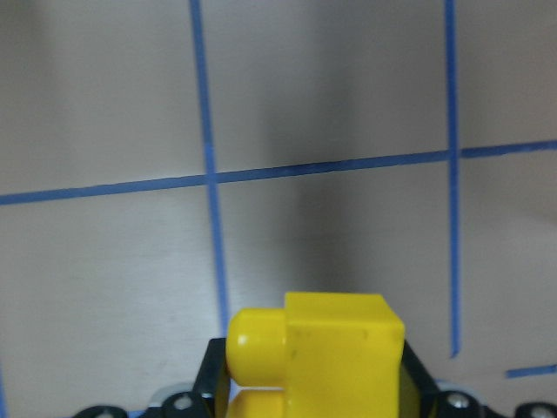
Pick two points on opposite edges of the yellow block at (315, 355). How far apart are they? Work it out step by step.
Real span ≈ 5.6 cm
Edge pixels: (227, 355), (400, 355)
Apparent span = 400 - 227 = 173 px
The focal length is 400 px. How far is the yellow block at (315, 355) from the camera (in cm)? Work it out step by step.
Depth = focal length × real span / apparent span = 400 × 5.6 / 173 = 12.9 cm
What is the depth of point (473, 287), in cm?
42.2
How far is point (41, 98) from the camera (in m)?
0.38
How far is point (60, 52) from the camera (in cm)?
37.7
